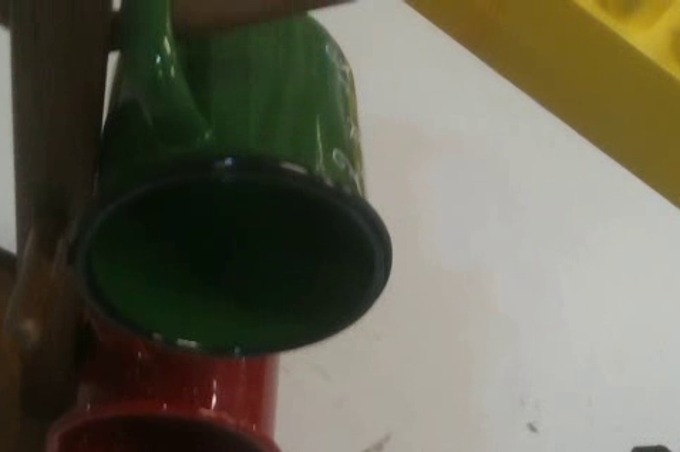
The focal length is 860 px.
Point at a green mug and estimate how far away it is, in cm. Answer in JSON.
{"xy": [232, 240], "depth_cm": 29.9}
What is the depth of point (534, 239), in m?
0.587
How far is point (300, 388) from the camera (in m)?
0.493
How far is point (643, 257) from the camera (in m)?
0.606
